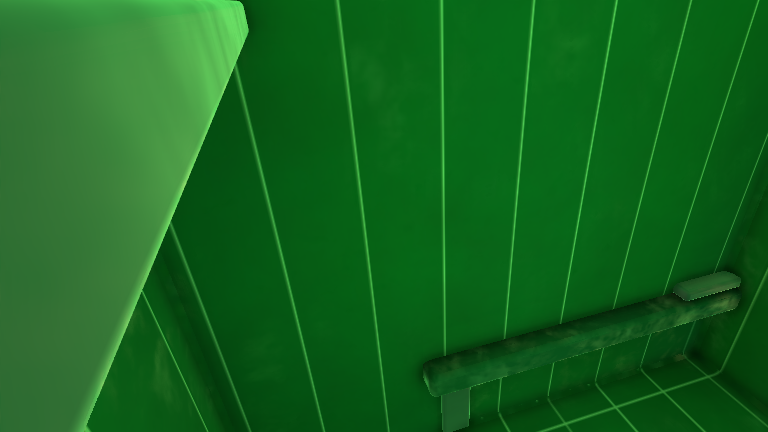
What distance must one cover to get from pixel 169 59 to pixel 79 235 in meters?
0.048

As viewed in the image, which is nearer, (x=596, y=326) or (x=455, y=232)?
(x=455, y=232)

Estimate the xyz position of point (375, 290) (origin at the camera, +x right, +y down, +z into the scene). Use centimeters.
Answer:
(-1.2, 10.6, 58.1)

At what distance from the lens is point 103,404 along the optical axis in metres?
0.314

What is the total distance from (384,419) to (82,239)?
774 mm

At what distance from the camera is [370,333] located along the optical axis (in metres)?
0.616

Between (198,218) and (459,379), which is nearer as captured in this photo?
(198,218)

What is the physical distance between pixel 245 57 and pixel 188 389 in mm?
395

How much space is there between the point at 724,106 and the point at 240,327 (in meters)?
0.760

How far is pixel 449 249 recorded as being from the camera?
1.911ft

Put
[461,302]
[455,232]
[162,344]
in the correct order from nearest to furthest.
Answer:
[162,344] < [455,232] < [461,302]

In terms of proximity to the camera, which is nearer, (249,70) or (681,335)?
(249,70)

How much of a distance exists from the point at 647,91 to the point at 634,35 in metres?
0.083

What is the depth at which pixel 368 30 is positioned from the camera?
0.423 metres

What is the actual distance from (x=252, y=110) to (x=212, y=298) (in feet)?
0.810

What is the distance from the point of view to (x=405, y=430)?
2.452 ft

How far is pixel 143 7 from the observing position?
2.43 inches

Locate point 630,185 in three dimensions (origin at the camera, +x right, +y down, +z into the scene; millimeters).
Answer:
(374, -46, 618)

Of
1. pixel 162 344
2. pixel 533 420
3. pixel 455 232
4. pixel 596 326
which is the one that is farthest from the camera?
pixel 533 420

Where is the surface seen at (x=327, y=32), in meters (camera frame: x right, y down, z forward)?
(-0.057, -0.186, 0.414)

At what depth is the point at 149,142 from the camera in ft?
0.164

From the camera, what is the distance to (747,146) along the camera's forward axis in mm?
646

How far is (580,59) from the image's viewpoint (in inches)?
19.73
